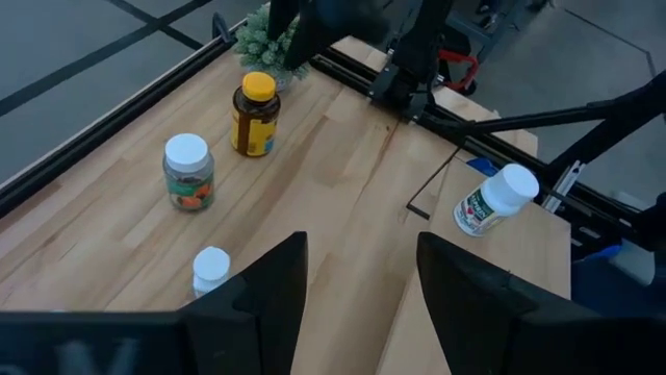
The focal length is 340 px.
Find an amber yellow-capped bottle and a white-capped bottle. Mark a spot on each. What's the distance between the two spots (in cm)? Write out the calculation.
Amber yellow-capped bottle: pixel (255, 95), depth ~ 48.3 cm
White-capped bottle: pixel (495, 201), depth ~ 37.9 cm
Offset across the image ~ 33.1 cm
Depth offset = 48.3 - 37.9 = 10.4 cm
Distance = sqrt(offset across the image**2 + depth offset**2) = sqrt(33.1**2 + 10.4**2) = 34.7 cm
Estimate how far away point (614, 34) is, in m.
3.691
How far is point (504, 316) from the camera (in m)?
0.062
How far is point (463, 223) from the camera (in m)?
0.423
